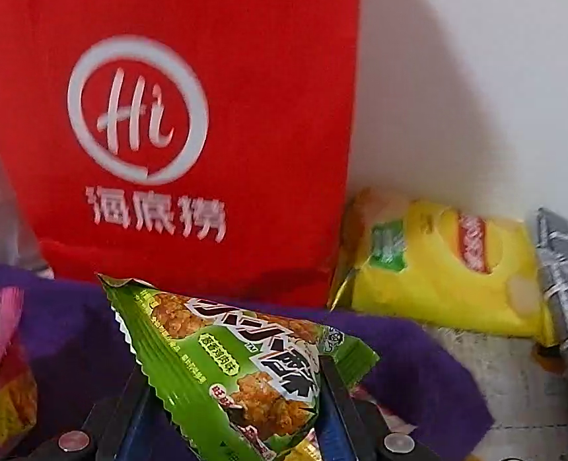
Which is the closer of the two, the surface at column 532, row 61 or the surface at column 50, row 275? -> The surface at column 532, row 61.
Given the surface at column 28, row 263 and the surface at column 203, row 52, return the one closer to the camera. -> The surface at column 203, row 52.
Quick one: the surface at column 465, row 442 nearer the lens than the surface at column 524, row 51? -> Yes.
How far into the scene is the surface at column 495, row 381, counting from the camera? -> 247 mm.
How distant is the surface at column 28, row 263 from the surface at column 524, row 51? -> 443 mm.
The surface at column 50, row 275 is how far from the surface at column 495, row 381? -> 366 mm.
